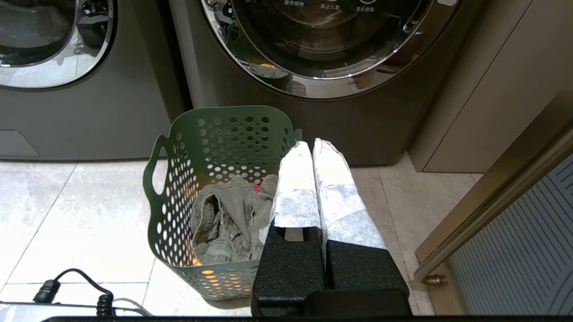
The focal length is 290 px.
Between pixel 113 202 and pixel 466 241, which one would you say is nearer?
pixel 466 241

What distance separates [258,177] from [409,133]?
0.486m

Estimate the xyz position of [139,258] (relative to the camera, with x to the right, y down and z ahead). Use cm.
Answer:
(-37.3, 23.9, 72.3)

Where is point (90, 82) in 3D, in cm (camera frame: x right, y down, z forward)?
(-49.6, -20.2, 71.8)

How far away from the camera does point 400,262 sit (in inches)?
31.52

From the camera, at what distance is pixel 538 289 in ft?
1.569

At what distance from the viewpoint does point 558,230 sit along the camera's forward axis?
1.464 ft

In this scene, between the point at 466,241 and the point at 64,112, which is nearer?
the point at 466,241

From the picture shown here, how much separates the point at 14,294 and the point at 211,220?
1.608 ft

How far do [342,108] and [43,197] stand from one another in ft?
2.947

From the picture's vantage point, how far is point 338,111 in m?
0.802

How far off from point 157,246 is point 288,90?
0.462m

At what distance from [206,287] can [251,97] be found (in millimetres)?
463

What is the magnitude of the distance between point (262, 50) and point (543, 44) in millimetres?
619

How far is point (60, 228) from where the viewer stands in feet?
2.510

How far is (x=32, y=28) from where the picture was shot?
607 millimetres

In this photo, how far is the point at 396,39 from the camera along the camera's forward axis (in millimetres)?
631

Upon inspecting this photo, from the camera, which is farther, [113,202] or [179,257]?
[113,202]

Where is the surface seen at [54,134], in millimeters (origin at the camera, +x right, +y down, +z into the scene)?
(-693, -86, 848)

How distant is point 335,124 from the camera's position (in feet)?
2.768

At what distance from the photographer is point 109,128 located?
0.844m
